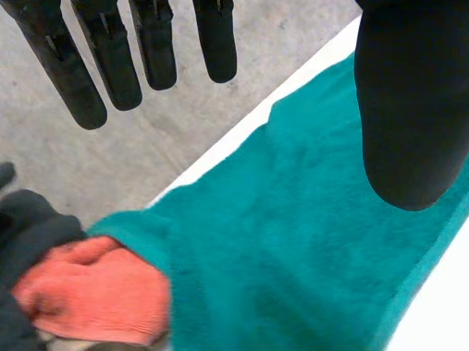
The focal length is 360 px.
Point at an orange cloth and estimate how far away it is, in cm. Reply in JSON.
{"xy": [92, 290], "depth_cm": 28.6}
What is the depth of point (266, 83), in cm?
84.3
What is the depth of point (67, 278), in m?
0.297
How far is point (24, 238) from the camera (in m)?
0.367
